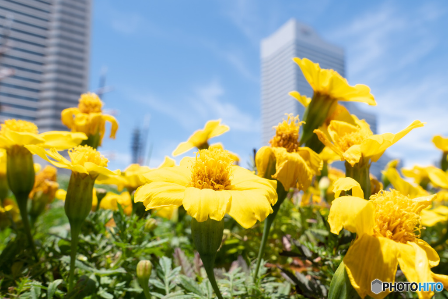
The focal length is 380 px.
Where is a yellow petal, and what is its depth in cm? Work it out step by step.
Position in the image: (384, 142)
Endpoints: (362, 153), (422, 122)
Apparent size = sqrt((422 - 362)^2 + (153 - 122)^2) = 68 px
Actual size: about 2.3 cm
Depth = focal length * actual size / apparent size = 380 * 2.3 / 68 = 12.9 cm
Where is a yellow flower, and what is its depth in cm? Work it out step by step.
Position in the image: (210, 189)
Endpoints: (139, 187), (276, 197)
Apparent size = sqrt((276 - 139)^2 + (197 - 187)^2) = 137 px
Actual size: about 4.6 cm
Depth = focal length * actual size / apparent size = 380 * 4.6 / 137 = 12.8 cm
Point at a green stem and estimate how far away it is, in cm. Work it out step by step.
Position in the image: (268, 225)
Endpoints: (254, 279), (282, 185)
Apparent size = sqrt((282 - 254)^2 + (279 - 185)^2) = 98 px
Actual size: about 3.9 cm
Depth = focal length * actual size / apparent size = 380 * 3.9 / 98 = 15.1 cm
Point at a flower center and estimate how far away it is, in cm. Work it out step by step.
Position in the image: (397, 216)
Endpoints: (374, 194), (419, 236)
Apparent size = sqrt((419 - 374)^2 + (236 - 194)^2) = 62 px
Actual size: about 1.9 cm
Depth = focal length * actual size / apparent size = 380 * 1.9 / 62 = 11.6 cm
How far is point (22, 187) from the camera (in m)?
0.17
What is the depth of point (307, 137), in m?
0.17
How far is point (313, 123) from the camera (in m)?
0.17
